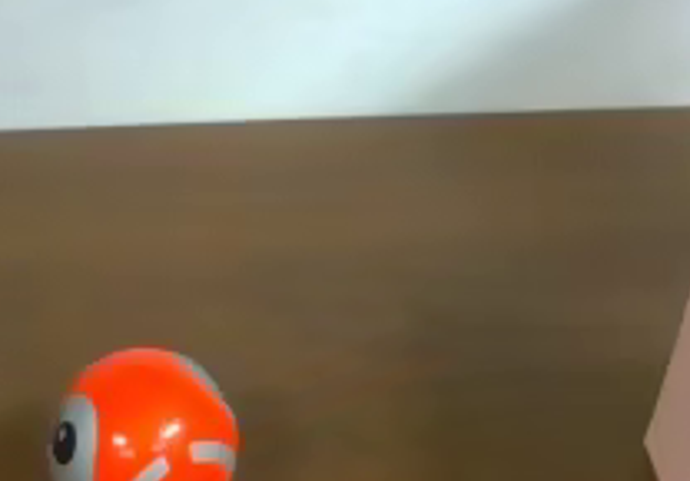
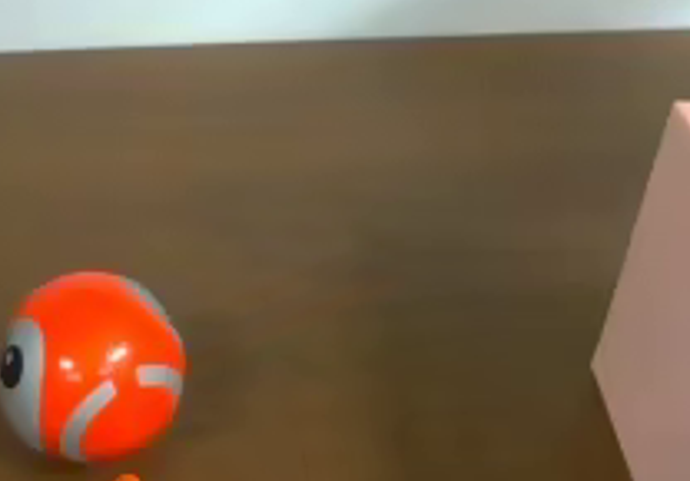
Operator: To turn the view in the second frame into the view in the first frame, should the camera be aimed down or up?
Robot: Up.
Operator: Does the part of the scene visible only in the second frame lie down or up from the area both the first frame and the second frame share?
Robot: Down.
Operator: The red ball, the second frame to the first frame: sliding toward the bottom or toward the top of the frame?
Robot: Toward the bottom.
